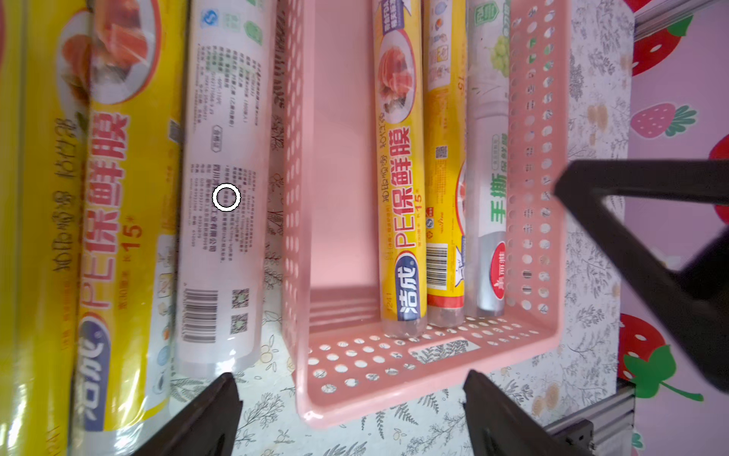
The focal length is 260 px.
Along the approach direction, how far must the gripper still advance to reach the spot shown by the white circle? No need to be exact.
~0.08 m.

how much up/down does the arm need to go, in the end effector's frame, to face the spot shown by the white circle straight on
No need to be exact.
0.04 m up.

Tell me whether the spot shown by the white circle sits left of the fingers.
Yep.

